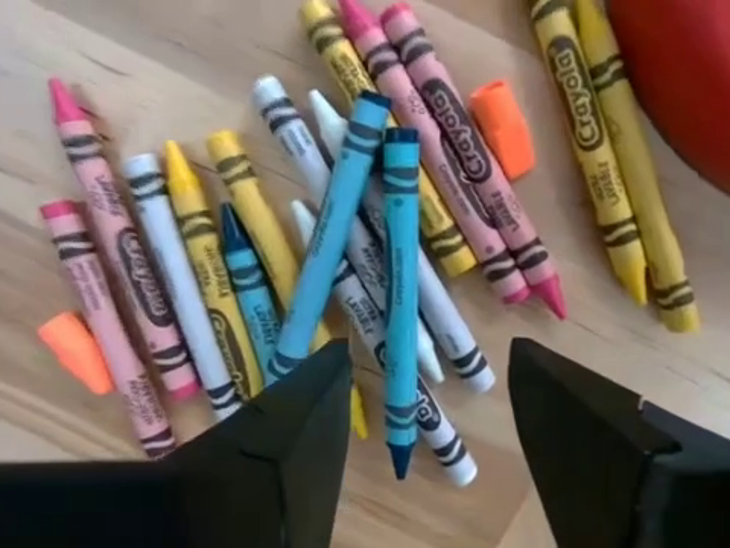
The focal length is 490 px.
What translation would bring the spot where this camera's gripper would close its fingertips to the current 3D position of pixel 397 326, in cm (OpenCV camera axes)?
(-0.8, -0.5, 1.7)

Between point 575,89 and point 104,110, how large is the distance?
126 mm

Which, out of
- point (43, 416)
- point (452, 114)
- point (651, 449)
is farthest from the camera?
point (43, 416)

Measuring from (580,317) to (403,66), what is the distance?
0.08m

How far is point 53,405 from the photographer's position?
15.4 centimetres

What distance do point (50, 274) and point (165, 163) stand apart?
0.05 metres

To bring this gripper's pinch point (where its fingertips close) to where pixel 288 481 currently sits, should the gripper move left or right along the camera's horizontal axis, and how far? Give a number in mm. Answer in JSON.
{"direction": "left", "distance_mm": 25}

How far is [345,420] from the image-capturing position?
0.09 m

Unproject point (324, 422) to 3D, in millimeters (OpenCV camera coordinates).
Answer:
(-6, 23, 76)

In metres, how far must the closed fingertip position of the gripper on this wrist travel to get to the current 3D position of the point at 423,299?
0.03

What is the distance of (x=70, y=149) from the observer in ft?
0.44

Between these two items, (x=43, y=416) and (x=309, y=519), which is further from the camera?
(x=43, y=416)

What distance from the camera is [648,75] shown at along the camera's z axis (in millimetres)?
119

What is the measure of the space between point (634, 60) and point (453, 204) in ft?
0.19

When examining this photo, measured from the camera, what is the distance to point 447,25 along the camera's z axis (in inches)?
4.95

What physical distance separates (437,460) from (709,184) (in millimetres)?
108

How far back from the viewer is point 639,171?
123 millimetres

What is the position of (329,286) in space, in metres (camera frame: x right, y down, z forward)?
(-0.009, 0.003, 0.127)

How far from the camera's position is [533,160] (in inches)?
4.98

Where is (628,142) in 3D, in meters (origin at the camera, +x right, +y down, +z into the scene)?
(0.068, -0.034, 0.122)

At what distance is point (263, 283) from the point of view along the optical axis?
0.14 m

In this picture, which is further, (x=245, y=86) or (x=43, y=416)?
(x=43, y=416)

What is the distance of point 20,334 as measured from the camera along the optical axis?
0.497ft

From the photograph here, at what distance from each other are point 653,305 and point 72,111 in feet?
0.54

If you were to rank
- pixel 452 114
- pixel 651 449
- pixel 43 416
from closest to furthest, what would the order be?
pixel 651 449
pixel 452 114
pixel 43 416

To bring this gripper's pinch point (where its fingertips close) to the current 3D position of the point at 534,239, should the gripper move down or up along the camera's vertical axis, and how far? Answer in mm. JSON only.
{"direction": "up", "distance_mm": 27}
